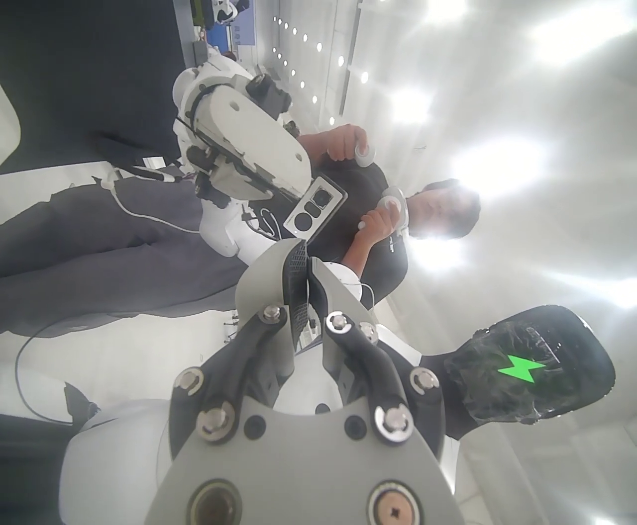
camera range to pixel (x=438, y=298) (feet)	15.9
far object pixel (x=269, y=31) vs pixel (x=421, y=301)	pixel (x=269, y=31)
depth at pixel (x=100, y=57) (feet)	1.6
